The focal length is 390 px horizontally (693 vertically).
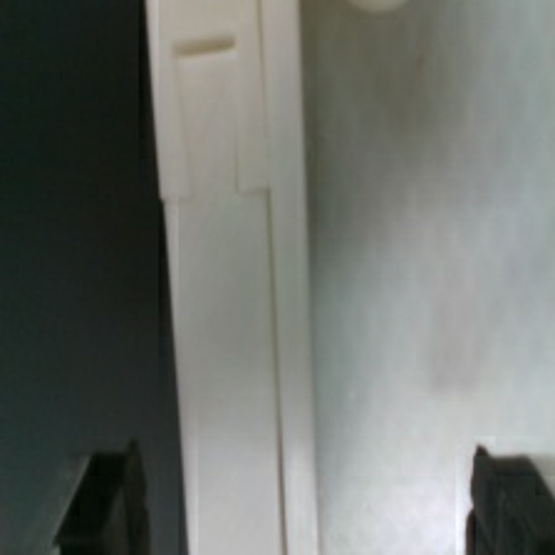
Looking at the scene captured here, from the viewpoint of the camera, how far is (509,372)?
10.1 cm

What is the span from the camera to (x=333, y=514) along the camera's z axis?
110 millimetres

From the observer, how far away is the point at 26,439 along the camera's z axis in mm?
119

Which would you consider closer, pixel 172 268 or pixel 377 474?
pixel 172 268

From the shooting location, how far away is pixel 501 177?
0.096 metres

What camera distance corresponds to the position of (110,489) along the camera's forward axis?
0.239ft

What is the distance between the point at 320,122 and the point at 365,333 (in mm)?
33

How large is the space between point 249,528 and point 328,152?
0.176 ft

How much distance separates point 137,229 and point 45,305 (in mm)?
31

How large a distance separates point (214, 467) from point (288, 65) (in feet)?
0.164

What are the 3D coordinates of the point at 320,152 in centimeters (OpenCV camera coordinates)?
(1.0, -1.7, 9.8)

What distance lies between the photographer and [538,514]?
69 millimetres

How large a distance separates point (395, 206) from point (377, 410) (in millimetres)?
31

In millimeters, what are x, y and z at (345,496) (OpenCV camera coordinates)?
(18, 35, 109)

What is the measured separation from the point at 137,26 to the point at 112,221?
1.18 inches

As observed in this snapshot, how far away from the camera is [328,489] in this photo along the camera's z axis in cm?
10.9

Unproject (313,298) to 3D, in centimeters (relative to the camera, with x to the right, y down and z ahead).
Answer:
(0.8, 0.4, 10.3)

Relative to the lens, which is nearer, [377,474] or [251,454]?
[251,454]

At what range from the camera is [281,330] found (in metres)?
0.079

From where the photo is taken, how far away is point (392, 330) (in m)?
0.102

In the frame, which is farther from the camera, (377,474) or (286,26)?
(377,474)
